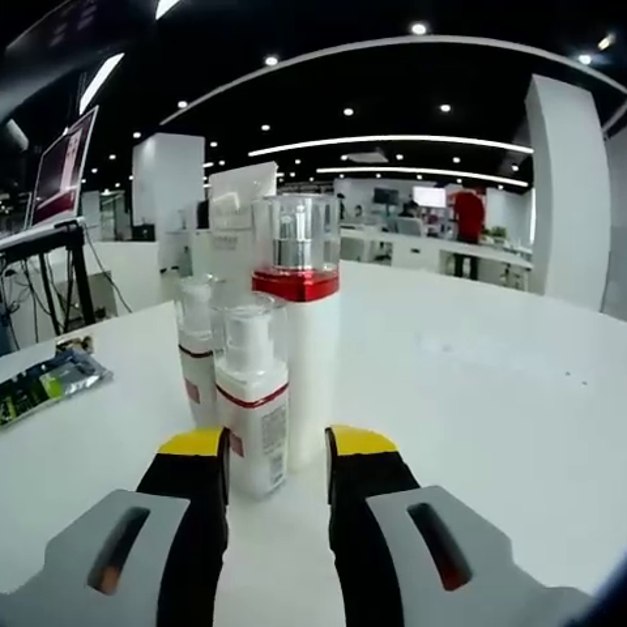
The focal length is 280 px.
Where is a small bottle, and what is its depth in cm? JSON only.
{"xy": [252, 371], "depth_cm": 11.2}
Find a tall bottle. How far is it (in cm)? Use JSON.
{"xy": [295, 227], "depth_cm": 12.4}
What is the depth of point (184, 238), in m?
3.888
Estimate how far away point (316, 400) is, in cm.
14.2
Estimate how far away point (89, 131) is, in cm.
36.0
